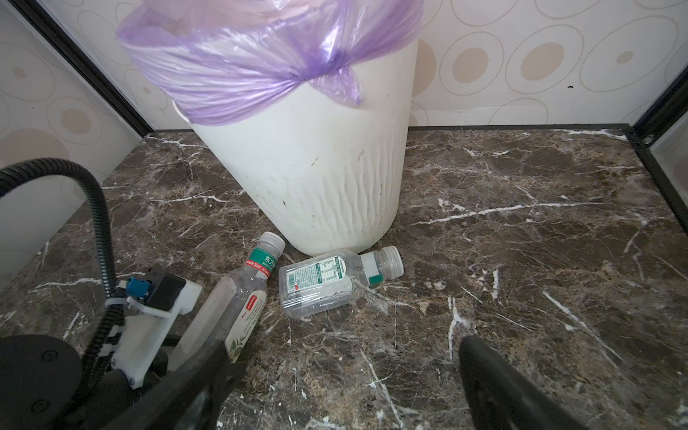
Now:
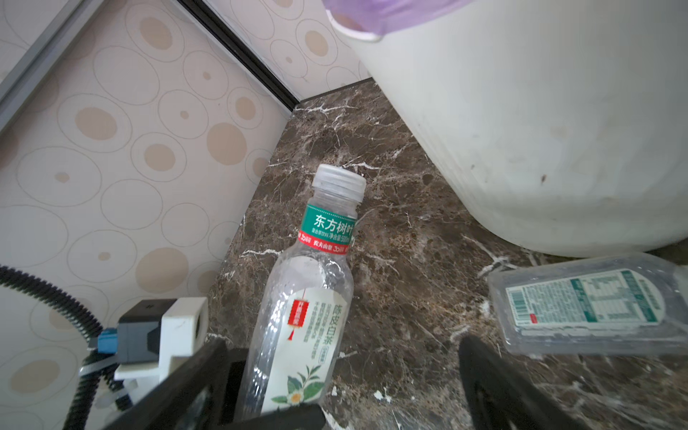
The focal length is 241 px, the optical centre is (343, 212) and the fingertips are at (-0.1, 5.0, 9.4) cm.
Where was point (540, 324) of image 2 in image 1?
[299, 289]
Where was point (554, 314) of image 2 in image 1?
[306, 282]
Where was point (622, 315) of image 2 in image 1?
[331, 277]
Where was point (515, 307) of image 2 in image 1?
[289, 283]
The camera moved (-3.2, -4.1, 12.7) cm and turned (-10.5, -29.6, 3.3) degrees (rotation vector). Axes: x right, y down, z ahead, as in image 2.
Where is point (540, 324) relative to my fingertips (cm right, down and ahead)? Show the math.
In image 1: (299, 289)
Lens distortion: small
Without the rotation = (299, 289) rotated by (10.5, 29.6, -3.3) degrees = (430, 243)
Parallax in x = 430 - 540 = -110 px
Pixels from centre = 430 - 343 = 87 px
Depth = (focal length × move right - pixels from centre × move ahead) / parallax = (241 × (-3.2) - 87 × 12.7) / (-110) = (-771.2 - 1104.9) / (-110) = -1876.1 / (-110) = 17.1 cm
Right of the camera ≈ 14.0 cm
Down from the camera ≈ 7.4 cm
Offset = (right, down, depth) - fingertips = (14.0, 7.4, 17.1) - (-0.1, 5.0, 9.4) = (14.1, 2.4, 7.7) cm
Is that point where the fingertips would close? no
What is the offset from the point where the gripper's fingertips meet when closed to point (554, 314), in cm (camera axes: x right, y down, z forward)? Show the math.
In image 1: (306, 282)
Lens distortion: small
Without the rotation = (306, 282) rotated by (10.5, 29.6, -3.3) degrees = (437, 236)
Parallax in x = 437 - 554 = -117 px
Pixels from centre = 437 - 343 = 94 px
Depth = (focal length × move right - pixels from centre × move ahead) / parallax = (241 × (-3.2) - 94 × 12.7) / (-117) = (-771.2 - 1193.8) / (-117) = -1965 / (-117) = 16.8 cm
Right of the camera ≈ 14.8 cm
Down from the camera ≈ 6.6 cm
Offset = (right, down, depth) - fingertips = (14.8, 6.6, 16.8) - (-0.1, 5.0, 9.4) = (14.9, 1.6, 7.4) cm
Is that point where the fingertips would close? no
